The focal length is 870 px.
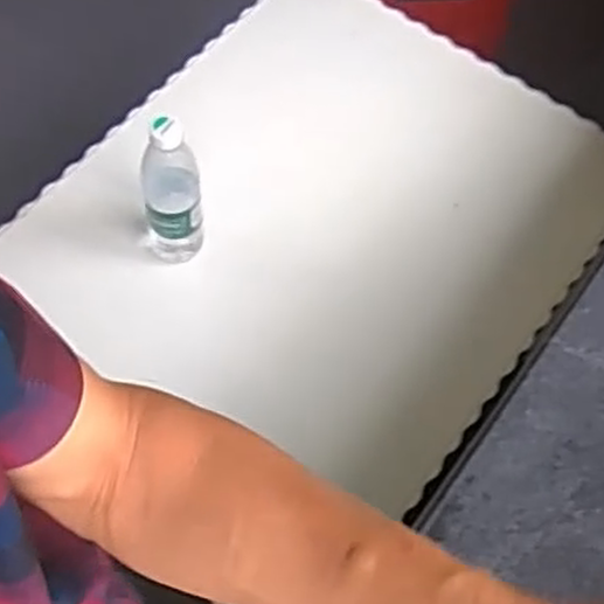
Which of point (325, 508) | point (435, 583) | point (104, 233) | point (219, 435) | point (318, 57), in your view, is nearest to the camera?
point (435, 583)

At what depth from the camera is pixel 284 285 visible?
1.184 meters

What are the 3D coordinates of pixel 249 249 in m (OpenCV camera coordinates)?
(-0.072, -0.072, 1.190)

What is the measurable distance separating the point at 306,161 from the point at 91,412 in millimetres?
839

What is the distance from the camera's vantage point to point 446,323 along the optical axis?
113.6 centimetres

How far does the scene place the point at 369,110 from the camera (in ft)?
3.923

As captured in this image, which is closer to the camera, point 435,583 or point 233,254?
point 435,583

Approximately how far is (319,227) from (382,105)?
0.188 m

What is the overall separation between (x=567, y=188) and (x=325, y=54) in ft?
1.231

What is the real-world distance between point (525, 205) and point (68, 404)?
879 millimetres

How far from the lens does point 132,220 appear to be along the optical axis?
3.597 ft

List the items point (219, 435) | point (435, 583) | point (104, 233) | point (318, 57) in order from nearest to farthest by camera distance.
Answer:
point (435, 583) < point (219, 435) < point (104, 233) < point (318, 57)

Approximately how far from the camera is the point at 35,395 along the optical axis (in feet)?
1.157

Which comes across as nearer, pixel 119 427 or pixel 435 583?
pixel 435 583

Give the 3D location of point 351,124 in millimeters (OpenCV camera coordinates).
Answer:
(66, -242, 1194)

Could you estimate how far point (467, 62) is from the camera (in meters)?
1.208

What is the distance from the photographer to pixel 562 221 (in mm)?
1117

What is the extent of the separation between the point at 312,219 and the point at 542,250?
0.303 metres

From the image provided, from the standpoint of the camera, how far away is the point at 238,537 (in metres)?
0.382

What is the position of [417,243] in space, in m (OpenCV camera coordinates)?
(0.153, -0.078, 1.167)

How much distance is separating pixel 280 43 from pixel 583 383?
0.719 meters

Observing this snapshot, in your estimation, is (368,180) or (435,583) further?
(368,180)

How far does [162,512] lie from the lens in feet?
1.320
